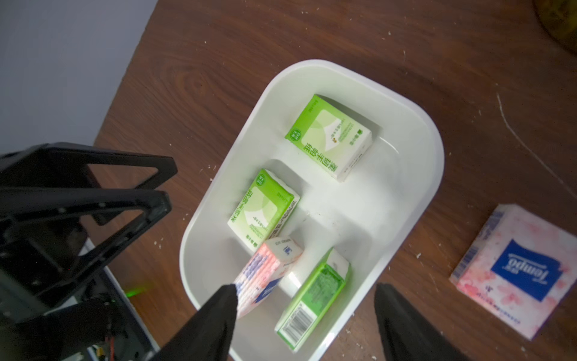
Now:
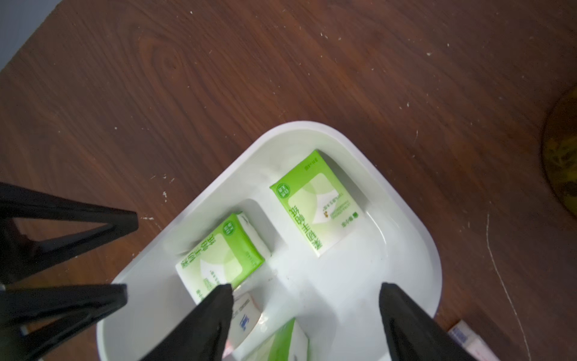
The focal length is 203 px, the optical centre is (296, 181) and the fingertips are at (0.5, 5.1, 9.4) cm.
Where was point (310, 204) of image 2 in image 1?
[320, 136]
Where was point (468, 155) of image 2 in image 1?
[460, 51]
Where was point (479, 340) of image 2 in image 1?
[515, 207]
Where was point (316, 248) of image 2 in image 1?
[332, 170]
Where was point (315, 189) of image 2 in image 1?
[321, 123]
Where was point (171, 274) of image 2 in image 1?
[227, 236]
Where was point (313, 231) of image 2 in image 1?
[327, 157]
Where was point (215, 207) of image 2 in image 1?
[245, 166]
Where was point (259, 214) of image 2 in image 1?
[285, 170]
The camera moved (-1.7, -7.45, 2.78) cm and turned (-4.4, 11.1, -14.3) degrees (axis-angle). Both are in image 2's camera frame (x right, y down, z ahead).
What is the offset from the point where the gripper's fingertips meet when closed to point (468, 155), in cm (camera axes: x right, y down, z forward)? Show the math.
Same point in image 1: (460, 51)
Lens distortion: small, but non-square pixels can throw off triangulation
Estimated depth ≈ 19.5 cm
Right of the camera ≈ 16.6 cm
Down from the camera ≈ -2.3 cm
From the fingertips = (right, down, depth) - fingertips = (16.6, -2.3, 19.5) - (0.5, 5.1, 9.4) = (16.1, -7.4, 10.1) cm
Would closing now pinch that exact spot? no
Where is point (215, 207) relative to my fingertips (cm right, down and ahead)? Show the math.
Same point in image 1: (245, 166)
Lens distortion: small
With the camera's turn undone = (245, 166) rotated by (4.4, -11.1, 14.3) degrees = (208, 130)
Shift in y = 130 - 207 = -77 px
Pixels from centre = 130 - 181 = -51 px
Depth = (focal length · move down - pixels from centre · move ahead) / shift = (203 · (-7.45) - (-51) · 2.78) / (-77) = (-1512.35 - (-141.78)) / (-77) = -1370.57 / (-77) = 17.8 cm
Right of the camera = (x - centre x) · depth / focal length = (215 - 296) · 17.8 / 203 = -7.1 cm
Down from the camera = (y - centre y) · depth / focal length = (207 - 181) · 17.8 / 203 = 2.3 cm
From the fingertips = (right, down, depth) - fingertips = (-7.1, 2.3, 17.8) - (0.5, 5.1, 9.4) = (-7.6, -2.8, 8.4) cm
Would closing now pinch that exact spot? no
